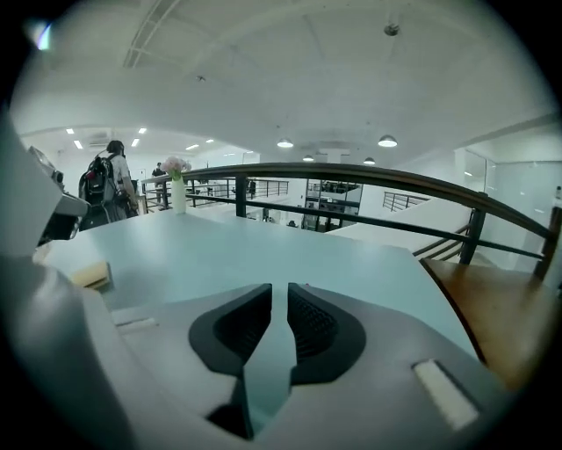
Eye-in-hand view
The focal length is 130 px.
<question>Depth reading at the spot at 281,290?</question>
<answer>207mm</answer>
<question>Depth reading at the spot at 181,132?</question>
<answer>2434mm</answer>
<question>Depth reading at the spot at 177,280?</question>
<answer>197mm</answer>
<question>Depth reading at the spot at 331,111?</question>
<answer>3349mm</answer>
<question>Depth reading at the spot at 346,292?</question>
<answer>200mm</answer>
<question>Depth reading at the spot at 240,285?</question>
<answer>212mm</answer>
<question>What's the camera's distance to the spot at 378,179?</question>
<answer>475mm</answer>
<question>distance from the spot at 240,285 to the spot at 378,179?</question>
<answer>623mm</answer>
